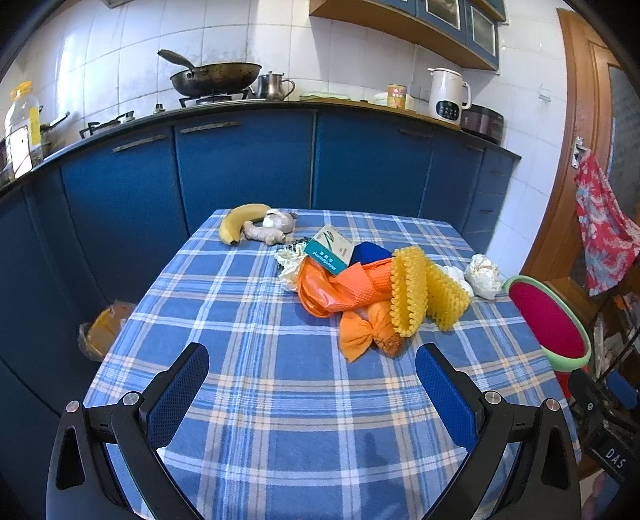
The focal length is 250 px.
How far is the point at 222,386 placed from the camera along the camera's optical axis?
19.5 centimetres

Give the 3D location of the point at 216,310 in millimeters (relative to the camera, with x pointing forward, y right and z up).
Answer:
(272, -115, -43)

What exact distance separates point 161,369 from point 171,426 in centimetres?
17.1

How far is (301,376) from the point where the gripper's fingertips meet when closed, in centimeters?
10.1

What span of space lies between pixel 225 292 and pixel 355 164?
595 mm

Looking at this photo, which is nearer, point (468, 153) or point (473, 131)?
point (468, 153)

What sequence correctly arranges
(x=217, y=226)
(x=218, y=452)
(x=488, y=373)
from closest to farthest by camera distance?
(x=218, y=452), (x=488, y=373), (x=217, y=226)

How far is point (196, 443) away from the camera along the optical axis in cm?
14.6

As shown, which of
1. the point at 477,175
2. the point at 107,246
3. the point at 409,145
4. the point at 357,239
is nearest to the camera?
the point at 357,239

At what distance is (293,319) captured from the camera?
0.885 ft

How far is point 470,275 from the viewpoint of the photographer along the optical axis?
1.035ft

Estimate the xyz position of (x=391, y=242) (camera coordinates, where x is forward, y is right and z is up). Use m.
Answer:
(0.416, 0.134, 0.055)

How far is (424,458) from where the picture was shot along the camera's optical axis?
14.3 centimetres

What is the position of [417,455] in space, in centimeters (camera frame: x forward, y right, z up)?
(14.7, 8.4, -14.7)

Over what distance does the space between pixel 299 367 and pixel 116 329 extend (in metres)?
0.777

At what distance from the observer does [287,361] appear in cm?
22.5

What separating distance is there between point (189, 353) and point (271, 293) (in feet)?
0.692

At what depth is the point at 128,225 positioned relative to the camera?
549 millimetres

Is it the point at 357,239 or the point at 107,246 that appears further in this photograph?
the point at 107,246

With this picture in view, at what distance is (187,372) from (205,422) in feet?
0.398

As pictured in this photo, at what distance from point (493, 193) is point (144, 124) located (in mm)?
1536

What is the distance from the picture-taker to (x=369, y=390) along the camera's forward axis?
0.201 m

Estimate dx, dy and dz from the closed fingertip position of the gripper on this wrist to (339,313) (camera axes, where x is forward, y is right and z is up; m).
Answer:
(0.148, 0.028, -0.011)

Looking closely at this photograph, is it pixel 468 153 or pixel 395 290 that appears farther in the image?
pixel 468 153

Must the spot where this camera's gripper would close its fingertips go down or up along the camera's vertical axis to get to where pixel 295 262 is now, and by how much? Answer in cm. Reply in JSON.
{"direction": "up", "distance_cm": 4.7}

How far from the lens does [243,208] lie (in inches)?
17.36

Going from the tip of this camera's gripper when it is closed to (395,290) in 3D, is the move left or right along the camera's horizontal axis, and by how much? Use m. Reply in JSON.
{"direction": "right", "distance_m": 0.073}
